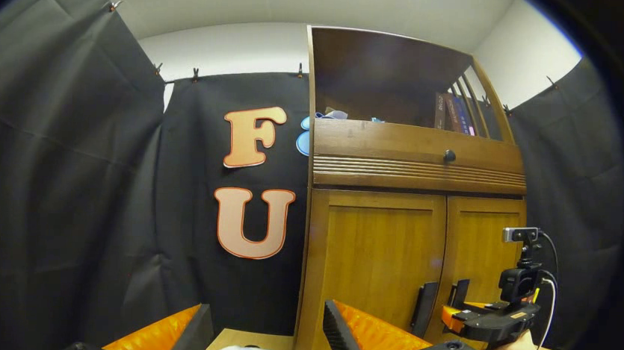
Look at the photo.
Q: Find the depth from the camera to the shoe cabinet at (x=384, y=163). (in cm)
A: It's about 43 centimetres away.
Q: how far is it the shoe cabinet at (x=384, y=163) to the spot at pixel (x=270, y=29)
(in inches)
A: Somewhere around 105 inches.
